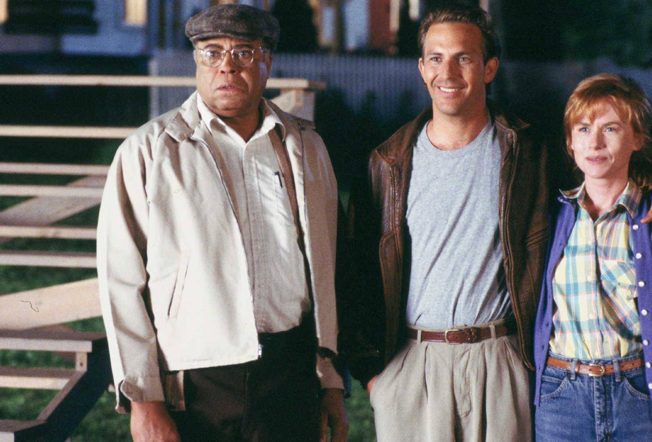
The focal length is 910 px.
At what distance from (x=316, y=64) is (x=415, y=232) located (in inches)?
471

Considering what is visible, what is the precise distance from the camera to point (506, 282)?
120 inches

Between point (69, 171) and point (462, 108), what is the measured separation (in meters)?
3.15

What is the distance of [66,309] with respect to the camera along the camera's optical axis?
4623 mm

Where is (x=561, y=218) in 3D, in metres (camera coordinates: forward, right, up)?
(2.98, 0.77, 0.01)

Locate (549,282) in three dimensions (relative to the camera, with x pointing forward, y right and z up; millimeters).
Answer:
(2930, 713, -195)

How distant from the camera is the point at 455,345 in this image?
3038 millimetres

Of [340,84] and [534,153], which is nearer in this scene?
[534,153]

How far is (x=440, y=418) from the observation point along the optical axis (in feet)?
9.96

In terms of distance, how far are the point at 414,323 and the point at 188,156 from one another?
96cm

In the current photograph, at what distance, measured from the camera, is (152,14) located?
16161 mm

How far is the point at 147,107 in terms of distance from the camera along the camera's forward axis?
1483cm

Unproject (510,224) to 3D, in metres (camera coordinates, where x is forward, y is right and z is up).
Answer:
(3.00, 0.61, -0.01)

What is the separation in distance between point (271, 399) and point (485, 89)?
4.32 ft

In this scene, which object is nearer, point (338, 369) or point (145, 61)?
point (338, 369)

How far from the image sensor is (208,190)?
281 cm

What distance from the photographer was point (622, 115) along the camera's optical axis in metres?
2.87

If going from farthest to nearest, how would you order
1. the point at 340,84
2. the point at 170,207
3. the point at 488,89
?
the point at 340,84 > the point at 488,89 > the point at 170,207

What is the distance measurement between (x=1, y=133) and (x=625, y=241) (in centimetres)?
393

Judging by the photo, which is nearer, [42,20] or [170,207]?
[170,207]

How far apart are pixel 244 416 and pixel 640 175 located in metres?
1.47

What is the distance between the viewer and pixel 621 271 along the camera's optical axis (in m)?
2.85

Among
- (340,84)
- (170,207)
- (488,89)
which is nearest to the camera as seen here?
(170,207)
